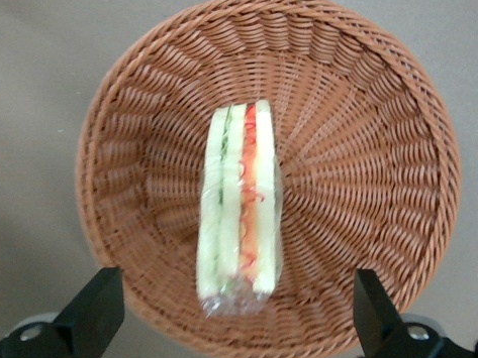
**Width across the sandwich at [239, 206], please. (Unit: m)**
0.053 m

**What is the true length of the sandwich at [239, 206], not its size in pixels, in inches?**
5.9 in

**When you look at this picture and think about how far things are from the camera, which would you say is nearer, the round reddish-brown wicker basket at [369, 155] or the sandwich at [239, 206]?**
The sandwich

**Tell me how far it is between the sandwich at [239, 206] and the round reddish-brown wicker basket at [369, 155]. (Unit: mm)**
133 mm

